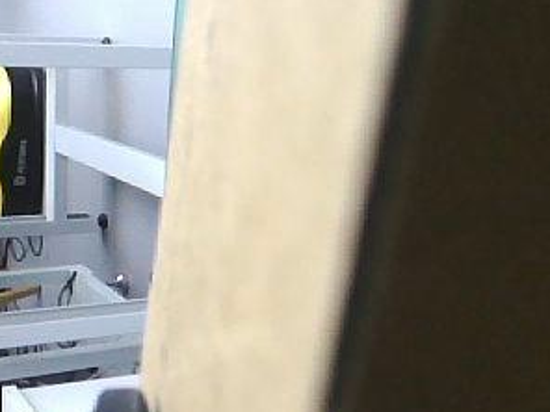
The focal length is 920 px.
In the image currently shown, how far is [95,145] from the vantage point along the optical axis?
2.55m

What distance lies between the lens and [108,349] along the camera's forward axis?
202.5cm

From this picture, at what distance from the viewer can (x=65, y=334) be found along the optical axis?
1.98m

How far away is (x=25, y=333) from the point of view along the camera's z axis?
1953mm

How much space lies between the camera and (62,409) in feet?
5.44

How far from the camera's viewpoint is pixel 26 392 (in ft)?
5.63

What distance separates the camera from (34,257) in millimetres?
3147

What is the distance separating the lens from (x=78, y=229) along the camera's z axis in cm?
280.6
